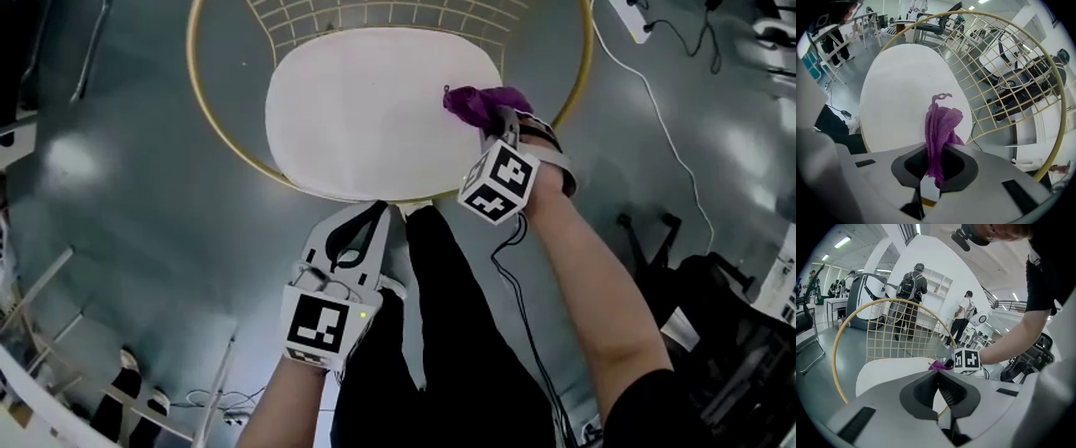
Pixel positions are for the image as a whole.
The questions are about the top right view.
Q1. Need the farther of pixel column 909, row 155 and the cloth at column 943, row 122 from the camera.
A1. The cloth at column 943, row 122

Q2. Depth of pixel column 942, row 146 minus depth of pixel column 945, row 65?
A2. Approx. -6.1 inches

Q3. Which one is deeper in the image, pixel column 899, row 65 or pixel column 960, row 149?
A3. Pixel column 899, row 65

